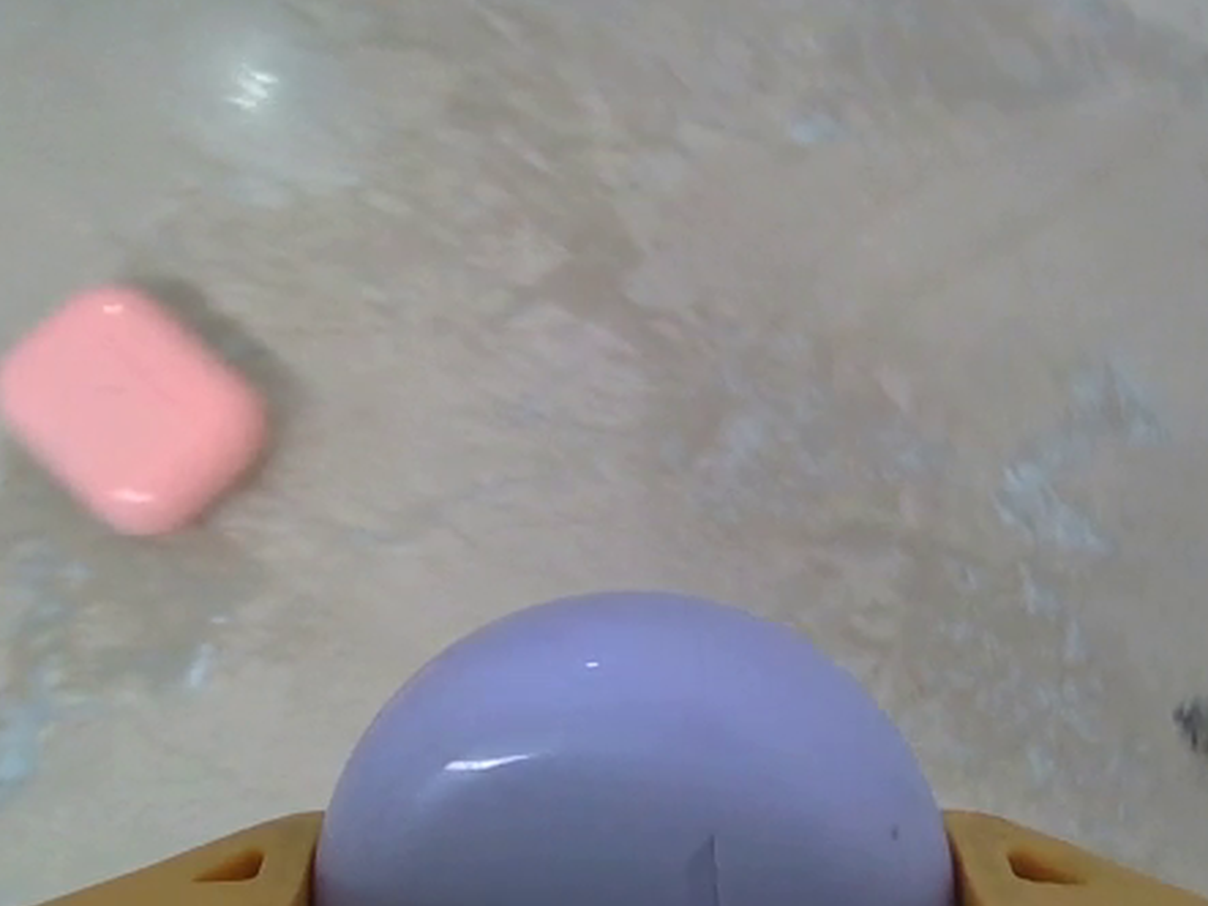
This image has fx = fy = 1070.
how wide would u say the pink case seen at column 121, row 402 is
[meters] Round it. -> 0.06 meters
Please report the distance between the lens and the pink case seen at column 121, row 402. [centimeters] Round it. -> 24 centimeters
